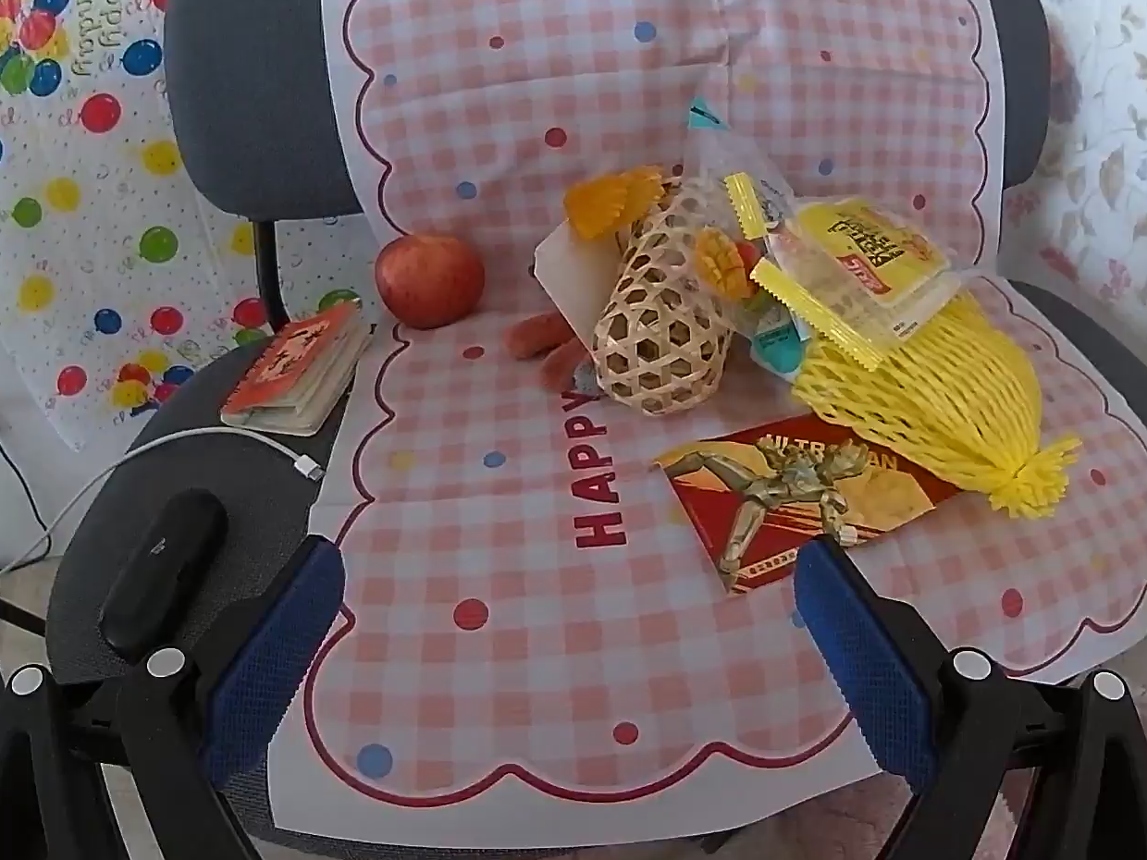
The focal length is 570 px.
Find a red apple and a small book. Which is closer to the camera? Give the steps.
Red apple: pixel (428, 277), depth ≈ 38.7 cm
Small book: pixel (300, 377), depth ≈ 32.5 cm
Compare the depths: 32.5 < 38.7
Closer: small book
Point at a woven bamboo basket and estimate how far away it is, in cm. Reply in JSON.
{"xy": [659, 344], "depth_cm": 26.2}
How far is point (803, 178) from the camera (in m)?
0.411
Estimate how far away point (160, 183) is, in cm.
45.1
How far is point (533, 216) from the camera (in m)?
0.417
